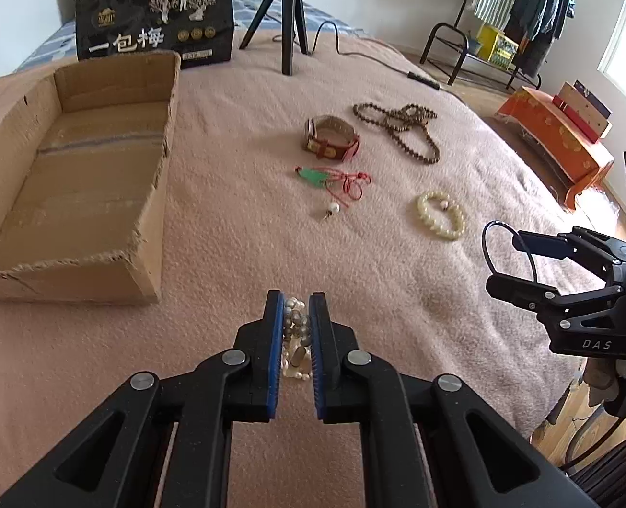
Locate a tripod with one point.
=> (288,19)
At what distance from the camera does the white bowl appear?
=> I don't see a white bowl.
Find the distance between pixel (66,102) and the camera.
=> 21.9 cm
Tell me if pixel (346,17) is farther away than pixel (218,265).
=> yes
